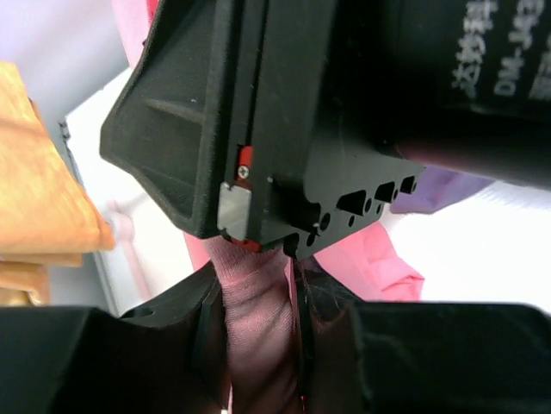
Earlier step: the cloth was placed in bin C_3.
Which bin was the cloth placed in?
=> Bin C_3
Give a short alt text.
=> A black gripper pinches a piece of pink cloth above a white surface.
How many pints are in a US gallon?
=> 8 pints
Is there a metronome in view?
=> No, there isn't one.
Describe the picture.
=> A close-up shows black gripper parts holding bunched pink fabric, with orange and purple material around it and a white surface behind.
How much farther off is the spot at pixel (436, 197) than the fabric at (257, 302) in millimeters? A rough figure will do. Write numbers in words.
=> two hundred forty-nine millimetres
